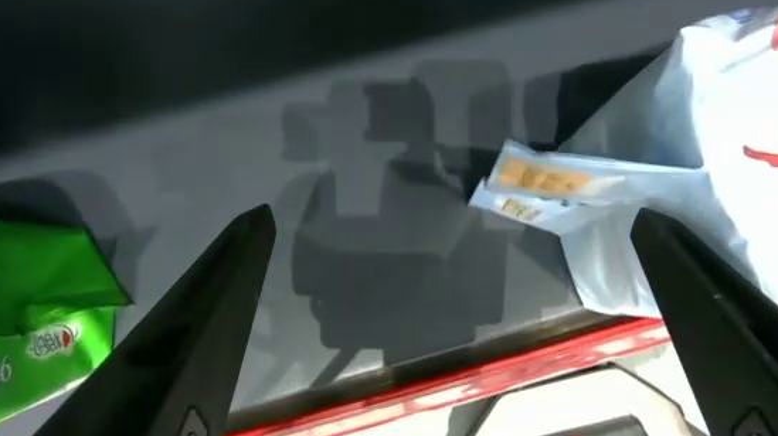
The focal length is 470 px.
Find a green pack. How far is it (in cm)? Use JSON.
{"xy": [46, 292], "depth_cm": 17.1}
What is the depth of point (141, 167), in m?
0.221
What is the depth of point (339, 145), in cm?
22.0
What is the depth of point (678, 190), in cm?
11.0
